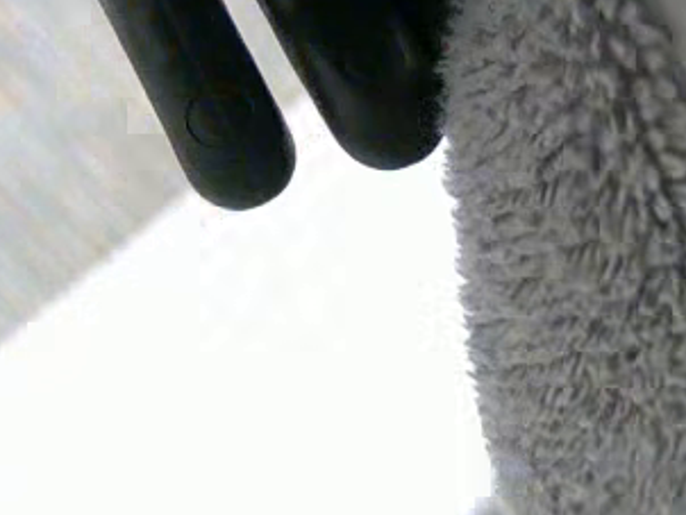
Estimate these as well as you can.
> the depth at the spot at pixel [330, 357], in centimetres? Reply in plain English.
The range from the camera to the spot at pixel [330, 357] is 48.8cm.
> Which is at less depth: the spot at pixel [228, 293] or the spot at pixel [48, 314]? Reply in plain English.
In the comparison between the spot at pixel [228, 293] and the spot at pixel [48, 314], the closer to the camera is the spot at pixel [228, 293].
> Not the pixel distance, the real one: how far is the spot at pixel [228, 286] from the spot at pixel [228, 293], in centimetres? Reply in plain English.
The estimated distance from the spot at pixel [228, 293] to the spot at pixel [228, 286] is 1.0cm.
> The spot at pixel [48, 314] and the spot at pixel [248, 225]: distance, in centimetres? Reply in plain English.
The distance separating the spot at pixel [48, 314] and the spot at pixel [248, 225] is roughly 16.8cm.
